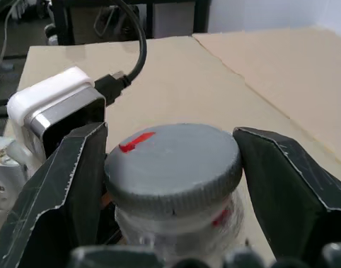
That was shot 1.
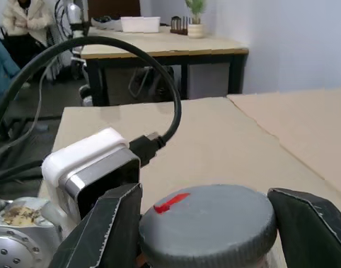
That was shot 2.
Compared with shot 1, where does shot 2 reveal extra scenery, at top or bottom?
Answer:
top
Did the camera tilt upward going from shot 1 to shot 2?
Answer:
yes
